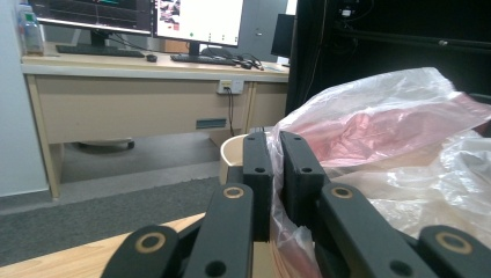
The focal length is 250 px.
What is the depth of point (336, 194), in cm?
7.1
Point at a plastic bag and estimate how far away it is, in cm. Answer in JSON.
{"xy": [354, 130], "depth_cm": 16.5}
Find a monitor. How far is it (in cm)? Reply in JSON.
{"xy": [195, 21], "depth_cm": 167.0}
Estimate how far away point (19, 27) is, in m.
1.032
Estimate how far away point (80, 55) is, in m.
1.302
